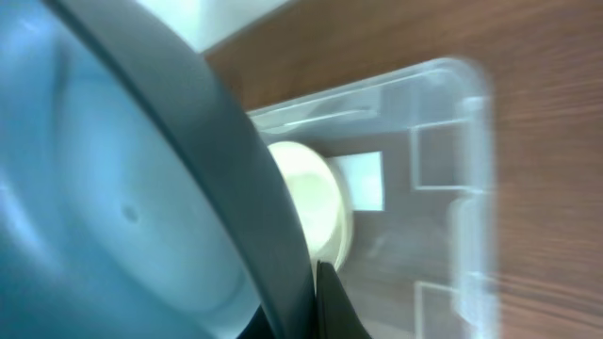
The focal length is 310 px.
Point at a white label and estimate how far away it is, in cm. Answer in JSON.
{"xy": [359, 166], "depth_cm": 39.0}
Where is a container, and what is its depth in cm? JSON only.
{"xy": [399, 125], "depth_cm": 35.6}
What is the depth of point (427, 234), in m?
0.331
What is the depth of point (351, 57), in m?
0.405
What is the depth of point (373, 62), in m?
0.383
